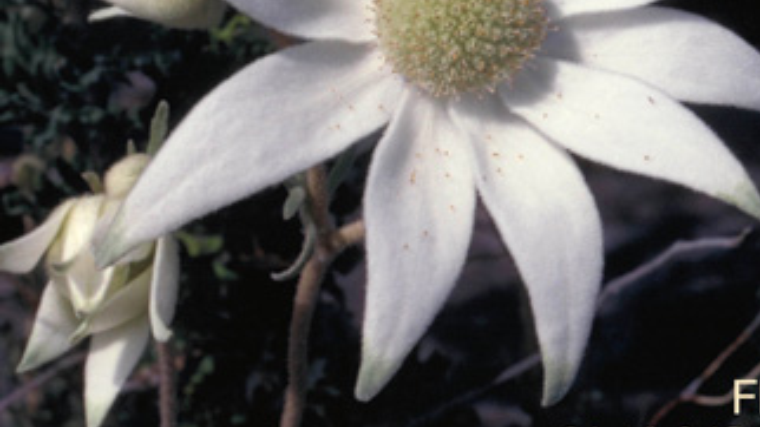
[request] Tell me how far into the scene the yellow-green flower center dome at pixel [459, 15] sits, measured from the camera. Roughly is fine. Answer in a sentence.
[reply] It's roughly 7 in from the lens.
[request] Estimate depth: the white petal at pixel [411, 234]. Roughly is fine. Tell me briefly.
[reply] Approximately 6 in.
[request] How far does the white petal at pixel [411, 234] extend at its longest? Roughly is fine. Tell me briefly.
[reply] around 1 in
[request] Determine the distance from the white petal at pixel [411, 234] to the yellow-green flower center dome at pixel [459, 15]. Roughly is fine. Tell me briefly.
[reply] 1 in
